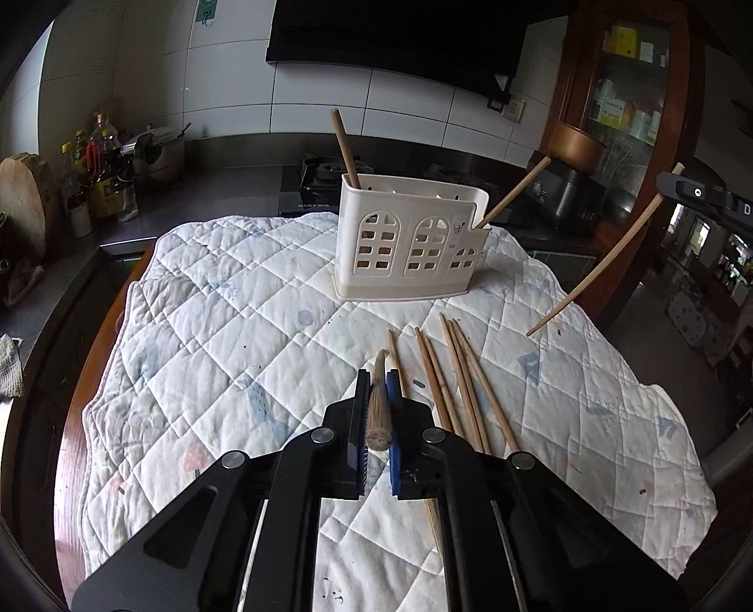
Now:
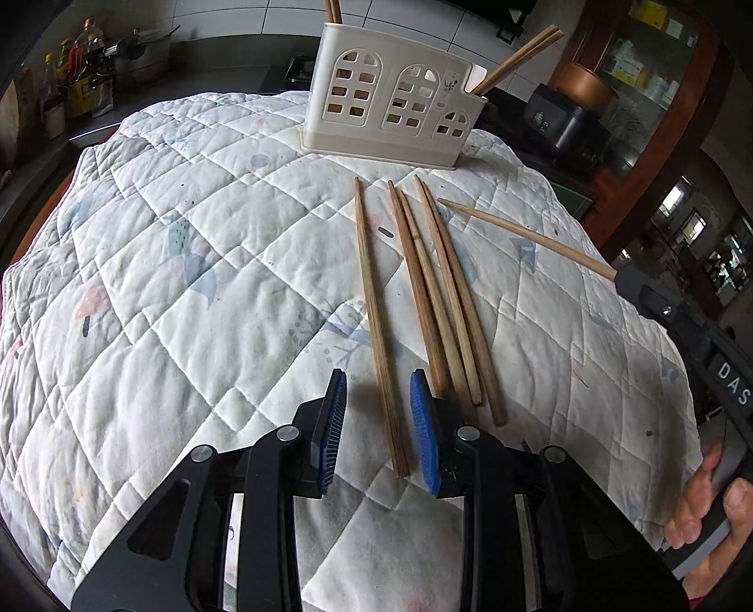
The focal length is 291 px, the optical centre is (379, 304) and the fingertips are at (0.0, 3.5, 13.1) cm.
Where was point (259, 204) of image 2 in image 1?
[317, 370]
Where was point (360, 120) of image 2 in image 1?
[385, 271]
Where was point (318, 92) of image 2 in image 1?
[347, 251]
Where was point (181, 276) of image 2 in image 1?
[273, 440]
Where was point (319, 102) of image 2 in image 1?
[349, 260]
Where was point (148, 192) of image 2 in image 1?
[212, 349]
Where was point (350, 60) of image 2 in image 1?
[372, 222]
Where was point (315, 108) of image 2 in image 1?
[346, 263]
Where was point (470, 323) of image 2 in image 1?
[485, 448]
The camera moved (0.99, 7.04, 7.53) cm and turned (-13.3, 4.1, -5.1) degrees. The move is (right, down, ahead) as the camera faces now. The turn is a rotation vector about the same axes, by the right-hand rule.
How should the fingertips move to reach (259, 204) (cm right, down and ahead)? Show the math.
Same point in image 1: (317, 370)
Lens distortion: too large to triangulate
Estimated depth ≈ 20.2 cm
Right of the camera ≈ -9.3 cm
Down from the camera ≈ -7.8 cm
From the fingertips = (right, down, depth) - fingertips = (-9.3, -7.8, 20.2) - (0.0, 3.5, 13.1) = (-9.3, -11.3, 7.1) cm
Would closing now pinch that exact spot? no
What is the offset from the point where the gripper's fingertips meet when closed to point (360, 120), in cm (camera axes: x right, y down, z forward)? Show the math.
Same point in image 1: (385, 271)
Lens distortion: too large to triangulate
Estimated depth ≈ 25.4 cm
Right of the camera ≈ -1.9 cm
Down from the camera ≈ -18.9 cm
From the fingertips = (right, down, depth) - fingertips = (-1.9, -18.9, 25.4) - (0.0, 3.5, 13.1) = (-1.9, -22.4, 12.3) cm
Would closing now pinch that exact spot? no
